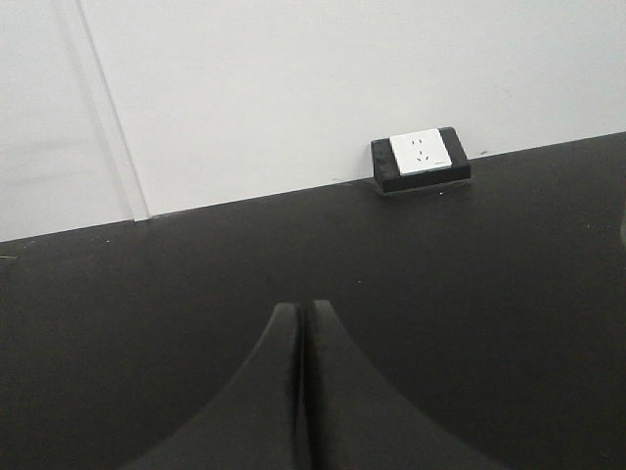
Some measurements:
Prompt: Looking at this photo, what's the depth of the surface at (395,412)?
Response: Maybe 7.1 centimetres.

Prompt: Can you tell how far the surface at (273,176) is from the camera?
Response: Around 86.9 centimetres.

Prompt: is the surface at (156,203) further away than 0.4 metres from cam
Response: yes

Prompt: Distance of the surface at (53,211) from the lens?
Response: 86.6 centimetres from the camera.

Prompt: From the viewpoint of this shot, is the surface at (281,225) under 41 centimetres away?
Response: no

